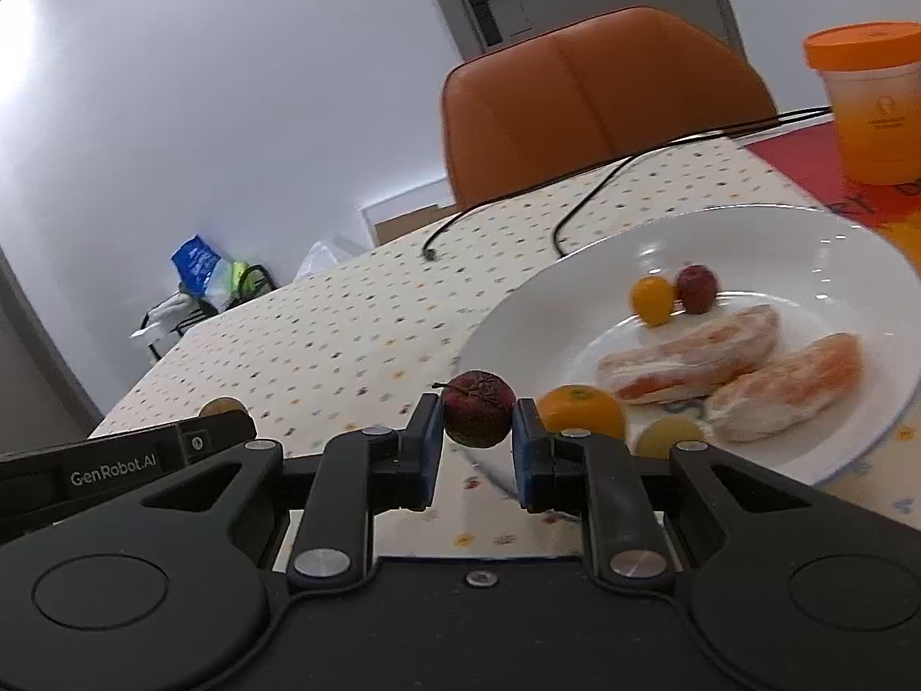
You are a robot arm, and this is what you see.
The smaller orange fruit at column 652, row 295 — how wide is it in reality? No need to be exact.
=> 24mm
Is the white bowl or the dark red wrinkled fruit at column 476, row 400 the nearer one?
=> the dark red wrinkled fruit
